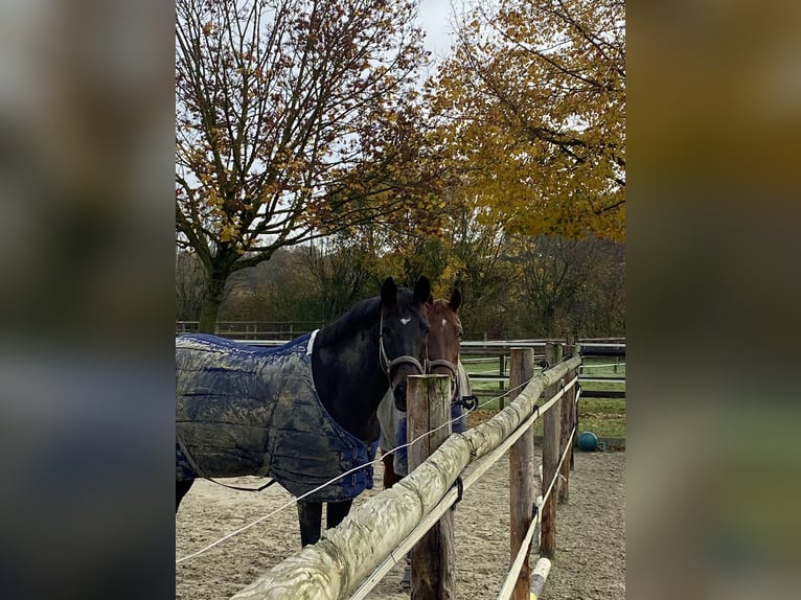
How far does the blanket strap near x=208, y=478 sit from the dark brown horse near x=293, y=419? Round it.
It's about 76 centimeters.
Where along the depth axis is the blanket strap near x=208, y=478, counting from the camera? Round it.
Looks like 467 centimeters.
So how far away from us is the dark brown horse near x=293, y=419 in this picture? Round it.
Approximately 428 centimeters.
